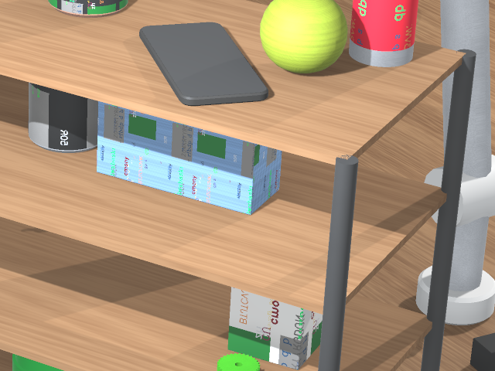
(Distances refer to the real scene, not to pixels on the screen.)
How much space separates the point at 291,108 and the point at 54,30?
254 mm

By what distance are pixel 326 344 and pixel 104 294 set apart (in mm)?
339

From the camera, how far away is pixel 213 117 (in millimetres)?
1644

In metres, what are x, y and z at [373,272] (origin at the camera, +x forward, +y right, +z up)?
(1.716, 0.108, -0.075)

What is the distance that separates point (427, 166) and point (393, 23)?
82.6 cm

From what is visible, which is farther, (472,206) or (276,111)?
(472,206)

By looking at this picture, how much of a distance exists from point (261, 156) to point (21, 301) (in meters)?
0.294

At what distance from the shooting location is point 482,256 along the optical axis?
7.182ft

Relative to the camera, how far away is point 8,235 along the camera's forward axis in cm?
202.1

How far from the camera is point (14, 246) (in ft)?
6.565

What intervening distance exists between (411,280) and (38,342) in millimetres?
583

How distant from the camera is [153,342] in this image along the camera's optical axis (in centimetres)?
185.1

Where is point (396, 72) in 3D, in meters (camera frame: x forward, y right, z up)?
(1.748, 0.130, 0.099)

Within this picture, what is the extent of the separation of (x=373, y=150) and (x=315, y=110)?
0.923m

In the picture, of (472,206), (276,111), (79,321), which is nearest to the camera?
(276,111)

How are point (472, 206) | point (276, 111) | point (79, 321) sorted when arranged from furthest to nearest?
point (472, 206)
point (79, 321)
point (276, 111)

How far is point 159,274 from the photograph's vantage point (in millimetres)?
1966

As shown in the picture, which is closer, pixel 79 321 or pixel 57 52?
pixel 57 52

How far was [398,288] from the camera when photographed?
226.3 cm

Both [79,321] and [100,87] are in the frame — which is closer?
[100,87]

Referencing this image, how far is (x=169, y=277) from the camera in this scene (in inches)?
77.27

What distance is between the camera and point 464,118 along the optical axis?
1.816 m

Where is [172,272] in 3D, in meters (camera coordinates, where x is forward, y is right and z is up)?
(1.971, -0.074, -0.086)
